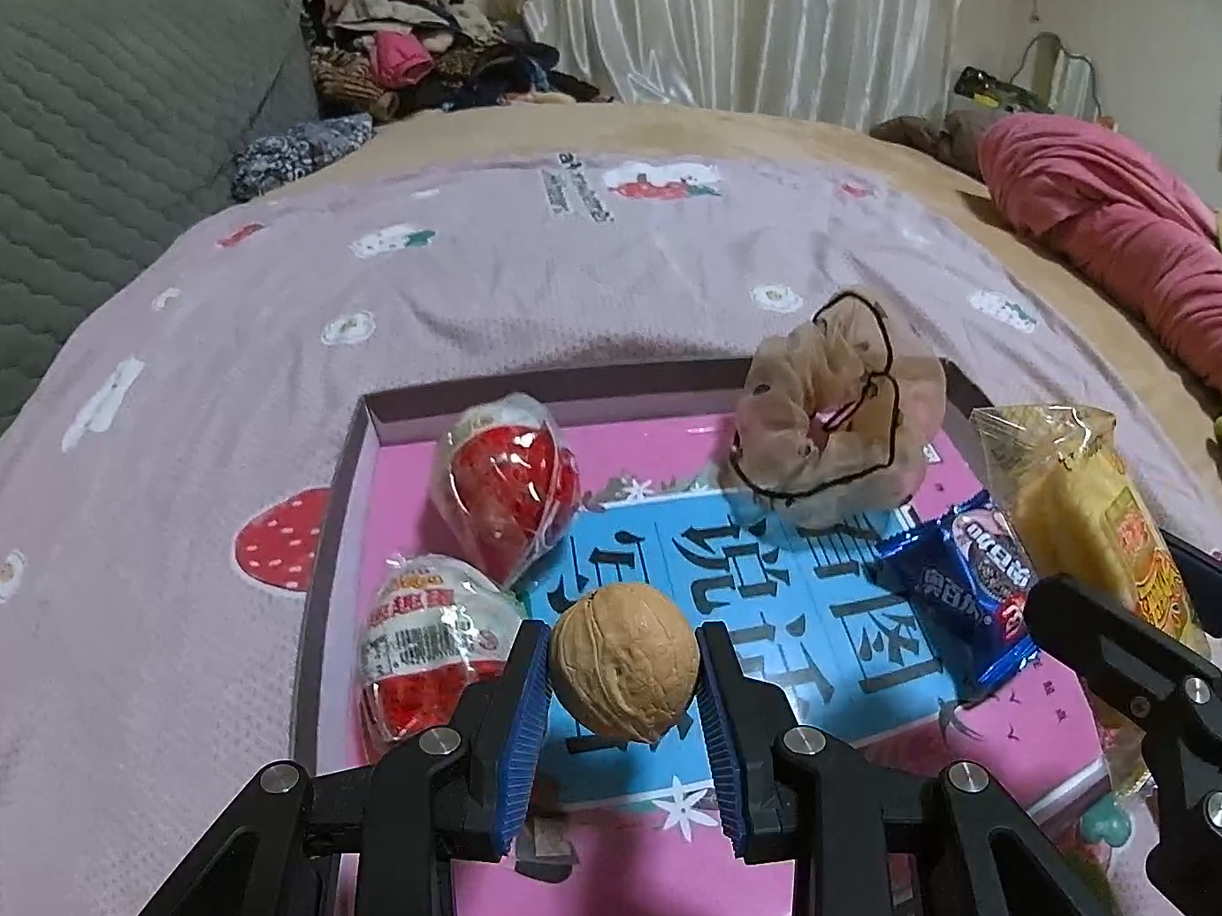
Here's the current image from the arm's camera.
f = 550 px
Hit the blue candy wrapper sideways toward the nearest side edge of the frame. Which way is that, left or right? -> Right.
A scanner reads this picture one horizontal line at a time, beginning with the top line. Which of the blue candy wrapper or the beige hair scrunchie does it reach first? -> The beige hair scrunchie.
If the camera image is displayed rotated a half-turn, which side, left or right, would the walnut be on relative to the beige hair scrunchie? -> Right.
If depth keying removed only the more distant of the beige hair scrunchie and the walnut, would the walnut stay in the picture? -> Yes.
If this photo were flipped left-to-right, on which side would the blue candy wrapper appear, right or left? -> Left.
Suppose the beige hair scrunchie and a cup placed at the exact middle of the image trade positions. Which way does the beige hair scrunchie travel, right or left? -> Left.
